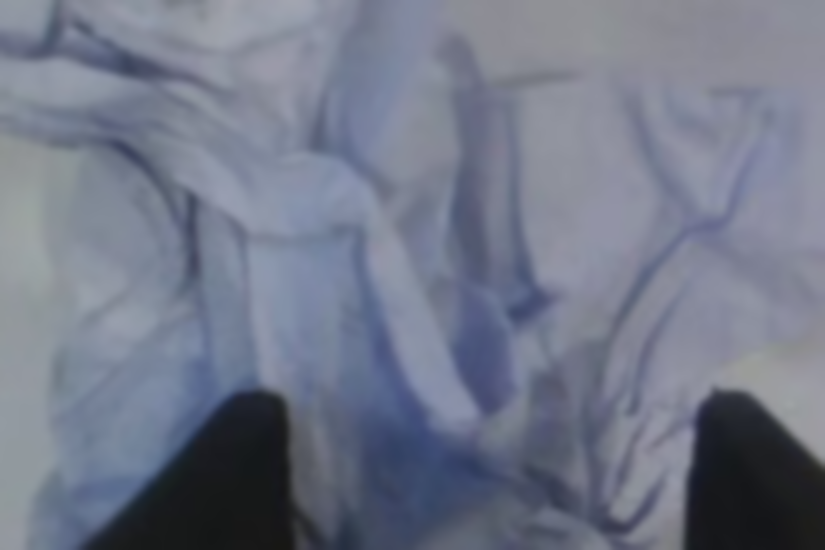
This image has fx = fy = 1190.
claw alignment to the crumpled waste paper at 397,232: Left: 1.0 centimetres, then up: 2.0 centimetres.
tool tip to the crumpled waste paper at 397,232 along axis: 1.6 centimetres.
